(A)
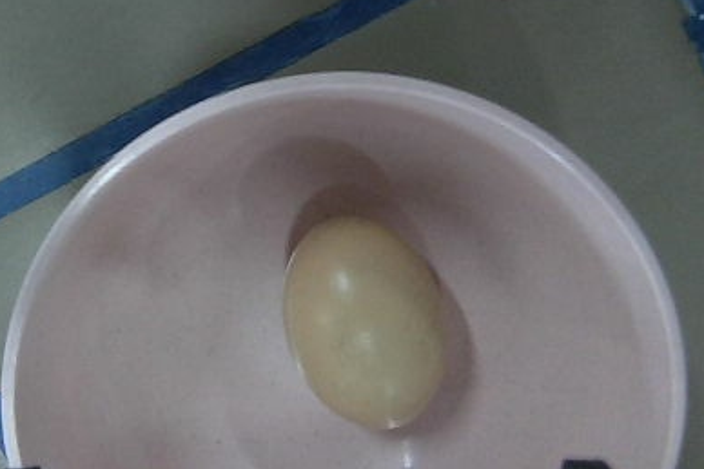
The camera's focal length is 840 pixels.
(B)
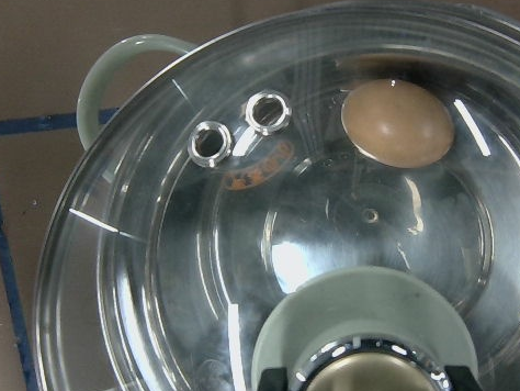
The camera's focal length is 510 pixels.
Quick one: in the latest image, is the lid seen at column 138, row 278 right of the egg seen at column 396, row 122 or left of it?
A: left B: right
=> A: left
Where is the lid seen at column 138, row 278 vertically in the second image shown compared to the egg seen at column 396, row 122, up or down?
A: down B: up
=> A: down
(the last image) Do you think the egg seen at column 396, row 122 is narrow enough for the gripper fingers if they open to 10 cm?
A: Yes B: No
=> A: Yes
